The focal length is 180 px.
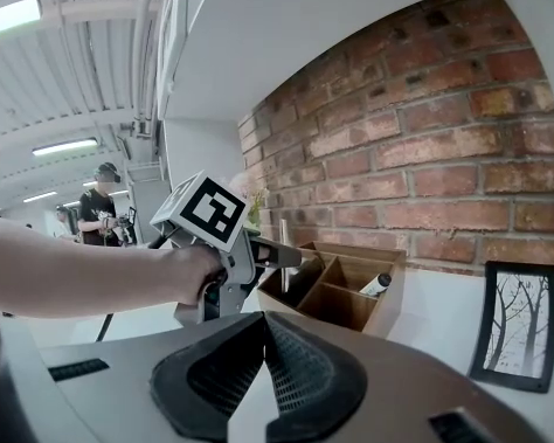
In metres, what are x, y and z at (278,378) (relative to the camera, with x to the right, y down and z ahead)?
(0.002, 0.090, 0.082)

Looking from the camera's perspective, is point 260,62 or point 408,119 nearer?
point 408,119

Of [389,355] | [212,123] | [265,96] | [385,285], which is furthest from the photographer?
[212,123]

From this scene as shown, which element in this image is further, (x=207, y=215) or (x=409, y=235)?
(x=409, y=235)

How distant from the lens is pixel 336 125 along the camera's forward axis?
375 millimetres

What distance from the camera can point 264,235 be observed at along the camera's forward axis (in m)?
0.693

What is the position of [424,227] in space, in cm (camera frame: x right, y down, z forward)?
(27.5, 1.0, 27.9)

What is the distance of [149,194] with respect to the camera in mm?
2025

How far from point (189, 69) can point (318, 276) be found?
0.479 m

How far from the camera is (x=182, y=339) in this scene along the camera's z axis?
6.5cm

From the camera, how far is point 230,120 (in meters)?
0.535

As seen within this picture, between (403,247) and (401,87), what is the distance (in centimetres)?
30.8

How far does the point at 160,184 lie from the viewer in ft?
7.033

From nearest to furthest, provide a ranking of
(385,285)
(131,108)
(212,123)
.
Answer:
(385,285), (212,123), (131,108)

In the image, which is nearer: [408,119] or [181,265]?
[181,265]

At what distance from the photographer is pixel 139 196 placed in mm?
1939

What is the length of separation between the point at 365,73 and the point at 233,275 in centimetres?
44.6

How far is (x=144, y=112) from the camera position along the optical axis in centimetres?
195.9

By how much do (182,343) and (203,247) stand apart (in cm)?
11.9

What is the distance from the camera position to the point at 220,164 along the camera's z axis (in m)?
0.520

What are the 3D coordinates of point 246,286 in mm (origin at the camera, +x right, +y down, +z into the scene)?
(-36, 76, 196)

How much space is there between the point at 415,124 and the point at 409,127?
0.041 feet

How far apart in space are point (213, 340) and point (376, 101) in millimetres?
436
